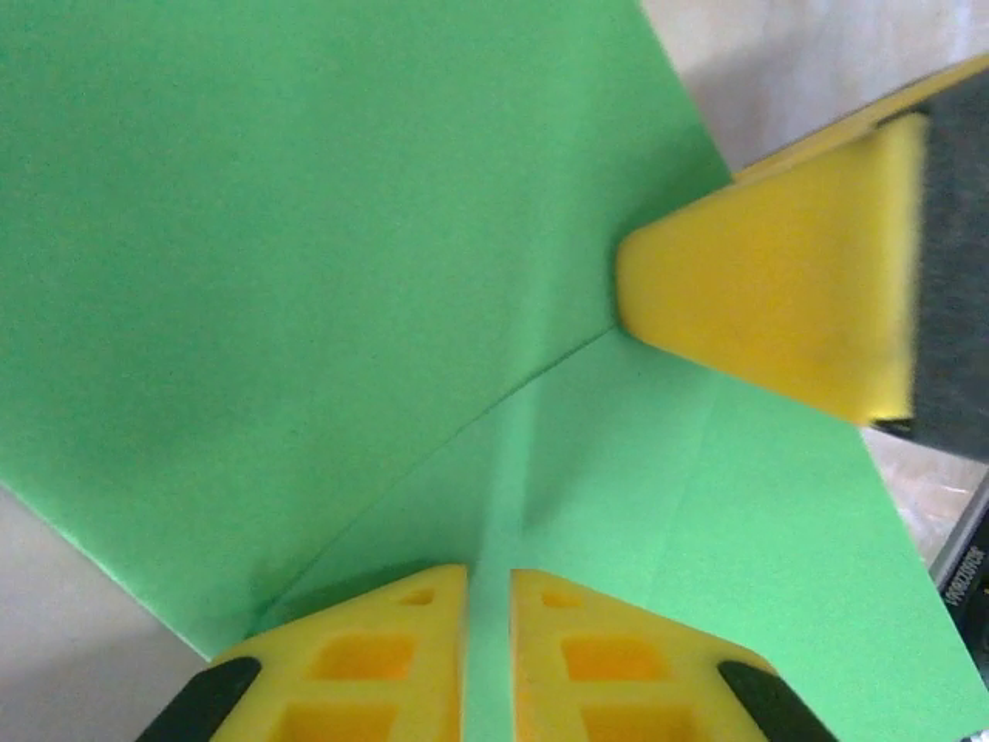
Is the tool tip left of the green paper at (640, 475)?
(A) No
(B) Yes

B

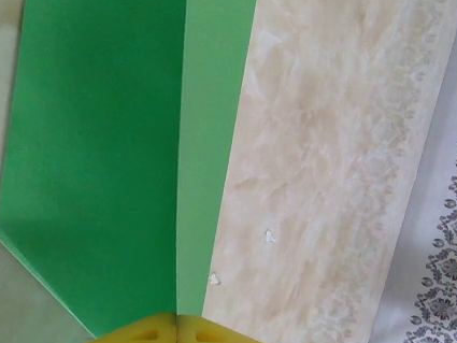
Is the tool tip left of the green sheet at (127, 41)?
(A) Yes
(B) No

B

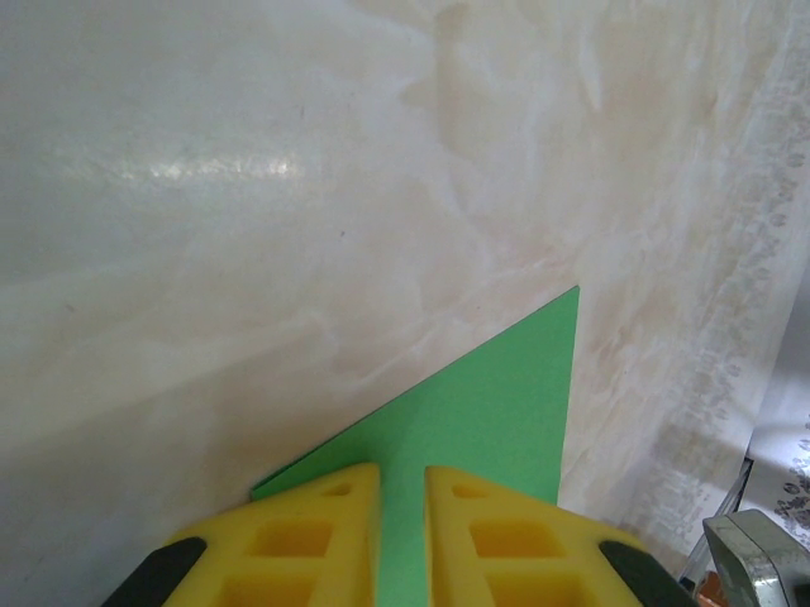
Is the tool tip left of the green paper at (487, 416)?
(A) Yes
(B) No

A

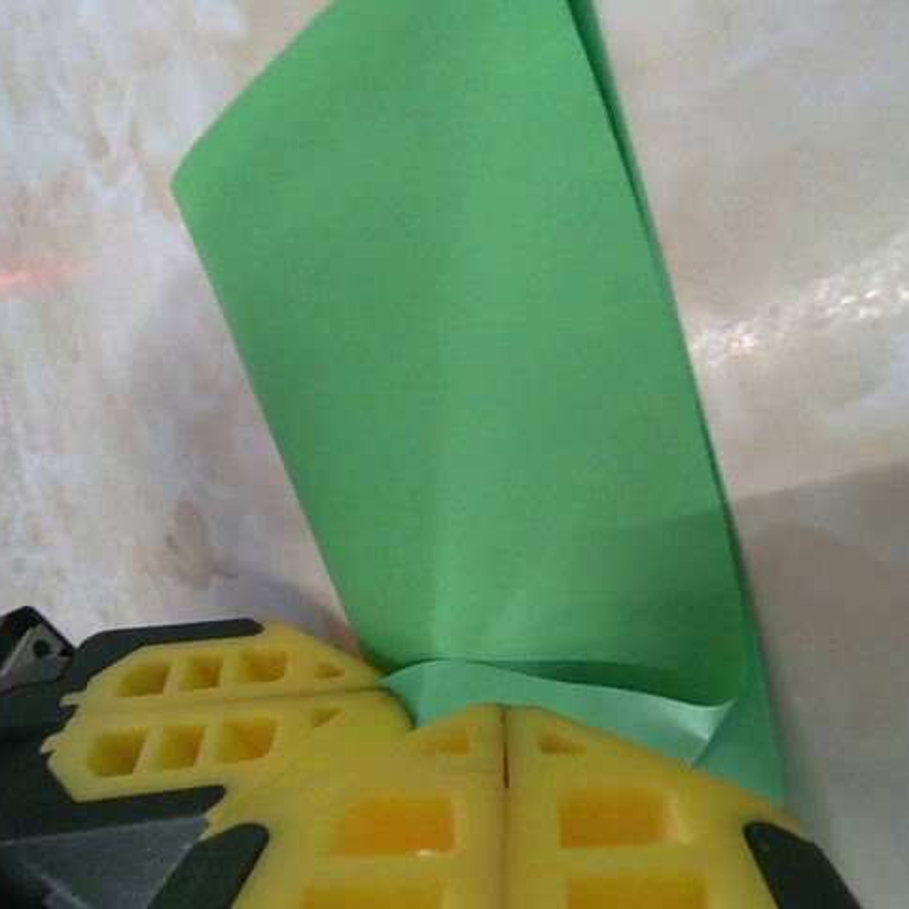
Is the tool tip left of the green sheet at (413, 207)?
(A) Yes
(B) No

B

